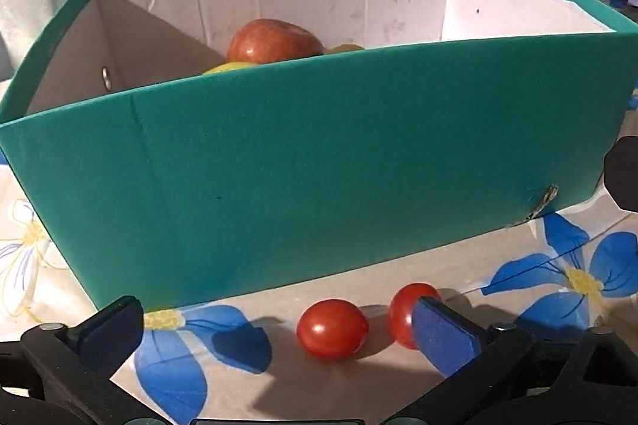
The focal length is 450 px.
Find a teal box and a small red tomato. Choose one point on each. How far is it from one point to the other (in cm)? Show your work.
Teal box: at (176, 188), depth ≈ 14.9 cm
Small red tomato: at (332, 327), depth ≈ 15.9 cm
Gap in the image plane ≈ 7.5 cm
Depth gap = 15.9 - 14.9 = 1.0 cm
Distance = √(gap in the image plane² + depth gap²) = √(7.5² + 1.0²) = 7.6 cm
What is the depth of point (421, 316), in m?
0.131
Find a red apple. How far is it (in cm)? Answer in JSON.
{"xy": [266, 40], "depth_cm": 27.5}
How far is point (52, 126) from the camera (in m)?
0.124
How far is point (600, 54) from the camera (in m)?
0.146
